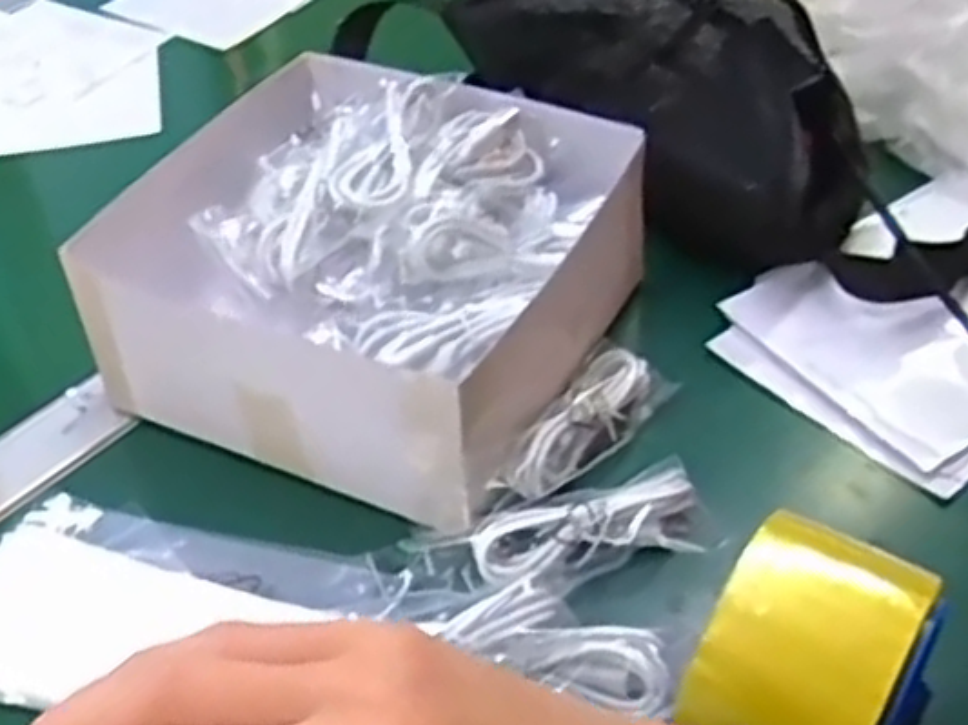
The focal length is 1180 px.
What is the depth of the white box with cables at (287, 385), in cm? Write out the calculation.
Opposite edges: (112, 200), (573, 375)
True size ≈ 23.9 cm
Size in pixels = √((573 - 112)² + (375 - 200)²) = 493 px
Depth = focal length × true size / size in pixels = 1180 × 23.9 / 493 = 57.2 cm
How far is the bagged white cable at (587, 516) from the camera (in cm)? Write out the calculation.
Opposite edges: (474, 565), (698, 501)
True size ≈ 9.8 cm
Size in pixels = √((698 - 474)² + (565 - 501)²) = 233 px
Depth = focal length × true size / size in pixels = 1180 × 9.8 / 233 = 49.6 cm
